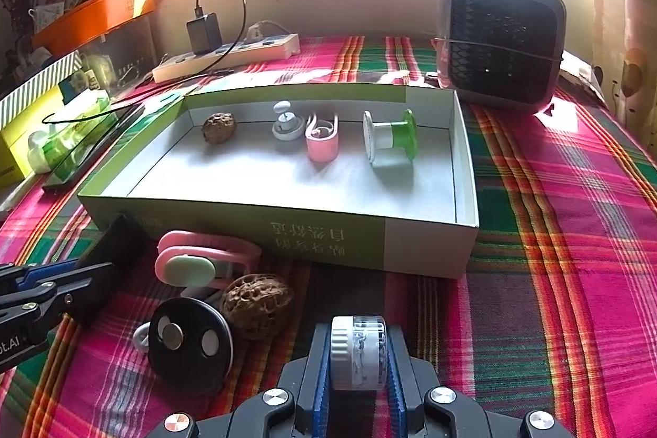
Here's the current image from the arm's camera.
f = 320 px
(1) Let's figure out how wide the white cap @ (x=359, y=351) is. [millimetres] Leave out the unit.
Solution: 19
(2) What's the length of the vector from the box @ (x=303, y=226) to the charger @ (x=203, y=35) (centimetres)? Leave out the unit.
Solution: 47.4
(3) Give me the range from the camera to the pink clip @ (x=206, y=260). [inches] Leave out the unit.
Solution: 4.9
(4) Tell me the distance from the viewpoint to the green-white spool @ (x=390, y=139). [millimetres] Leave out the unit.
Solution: 192
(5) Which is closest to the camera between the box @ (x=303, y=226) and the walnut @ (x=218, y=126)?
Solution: box
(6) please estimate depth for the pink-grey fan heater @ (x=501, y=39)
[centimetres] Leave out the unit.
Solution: 21.2
